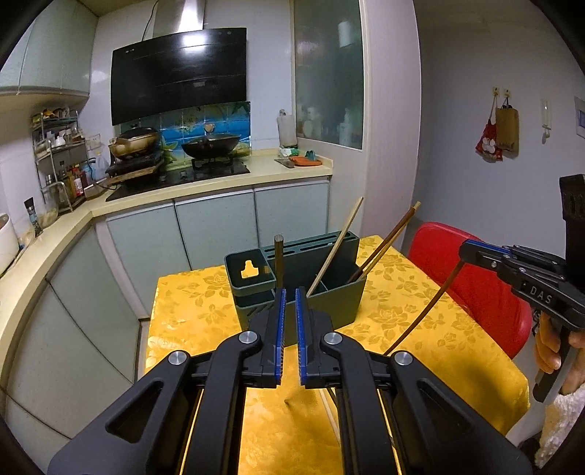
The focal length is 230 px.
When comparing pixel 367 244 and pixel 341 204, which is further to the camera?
pixel 341 204

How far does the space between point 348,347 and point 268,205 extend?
99.9cm

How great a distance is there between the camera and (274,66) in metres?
1.167

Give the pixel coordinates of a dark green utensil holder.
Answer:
(329, 307)

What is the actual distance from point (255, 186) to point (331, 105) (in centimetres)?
55.1

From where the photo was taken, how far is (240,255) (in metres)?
0.327

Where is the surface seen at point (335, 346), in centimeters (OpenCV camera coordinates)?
(1.6, 3.7, 7.0)

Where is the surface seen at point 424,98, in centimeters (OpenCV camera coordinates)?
(136.0, -143.6, 164.7)

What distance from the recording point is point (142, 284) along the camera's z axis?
982mm

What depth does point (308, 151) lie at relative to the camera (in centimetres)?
115.2

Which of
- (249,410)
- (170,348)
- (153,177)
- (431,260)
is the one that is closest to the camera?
(249,410)

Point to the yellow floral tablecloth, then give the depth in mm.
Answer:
[190,311], 425 mm

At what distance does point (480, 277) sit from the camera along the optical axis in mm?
628

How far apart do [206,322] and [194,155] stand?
89.4cm

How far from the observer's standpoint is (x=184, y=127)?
1.174m

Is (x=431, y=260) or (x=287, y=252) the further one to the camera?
(x=431, y=260)

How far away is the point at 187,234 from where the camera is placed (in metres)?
0.960

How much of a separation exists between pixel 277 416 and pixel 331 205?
1.018 metres

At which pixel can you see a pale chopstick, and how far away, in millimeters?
[334, 247], 336 millimeters

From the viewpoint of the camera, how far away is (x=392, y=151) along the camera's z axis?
816 millimetres
